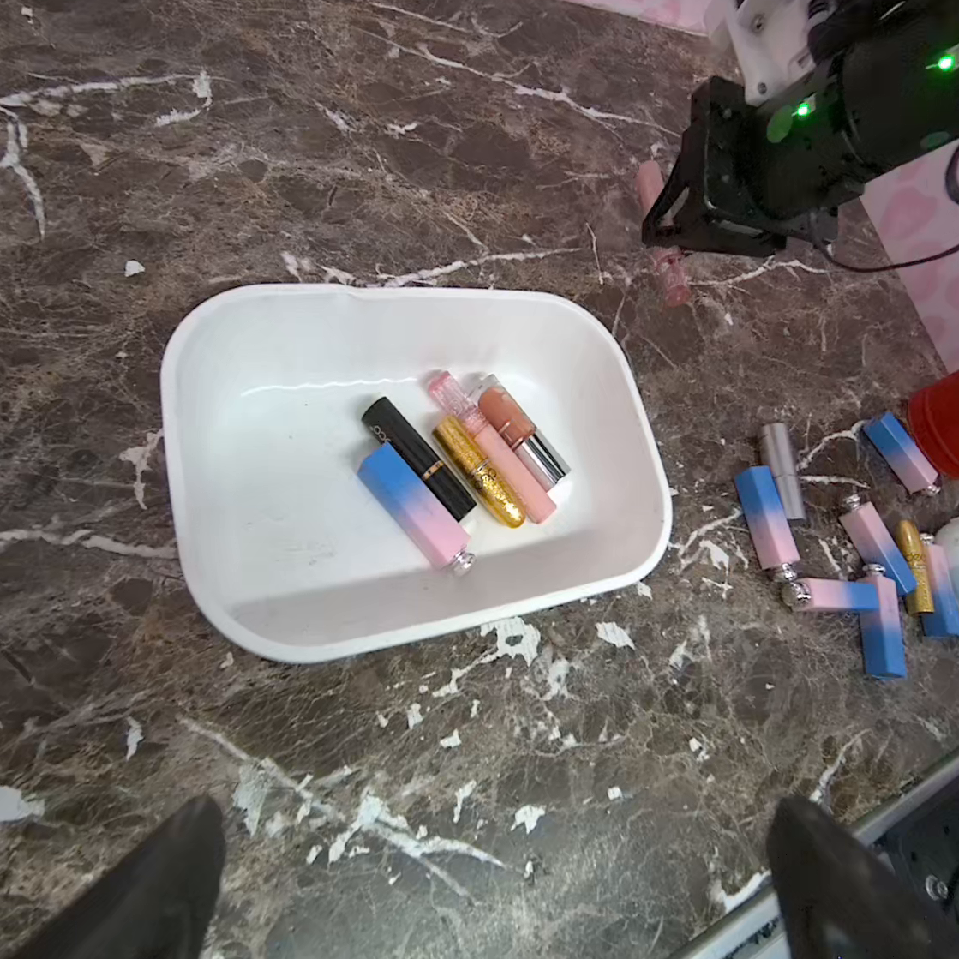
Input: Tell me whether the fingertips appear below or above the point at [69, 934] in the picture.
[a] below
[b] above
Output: b
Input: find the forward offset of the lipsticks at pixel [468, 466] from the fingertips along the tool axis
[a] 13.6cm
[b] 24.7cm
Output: b
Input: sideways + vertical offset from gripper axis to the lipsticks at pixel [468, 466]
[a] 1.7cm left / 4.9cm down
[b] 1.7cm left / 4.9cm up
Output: a
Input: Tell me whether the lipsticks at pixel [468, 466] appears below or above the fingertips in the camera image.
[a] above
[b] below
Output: a
